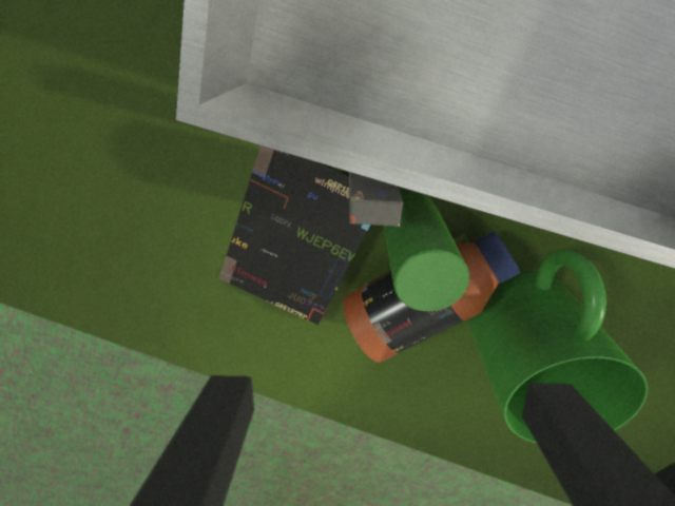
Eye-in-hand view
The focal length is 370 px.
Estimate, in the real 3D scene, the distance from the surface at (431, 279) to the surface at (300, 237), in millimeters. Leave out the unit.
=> 103
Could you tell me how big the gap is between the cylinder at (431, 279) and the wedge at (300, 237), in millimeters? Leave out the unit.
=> 5
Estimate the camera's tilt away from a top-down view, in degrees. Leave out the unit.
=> 30
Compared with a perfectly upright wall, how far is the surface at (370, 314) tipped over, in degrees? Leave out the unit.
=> 41
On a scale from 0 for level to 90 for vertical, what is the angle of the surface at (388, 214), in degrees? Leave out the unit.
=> 0
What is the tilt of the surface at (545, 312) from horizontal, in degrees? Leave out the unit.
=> 89
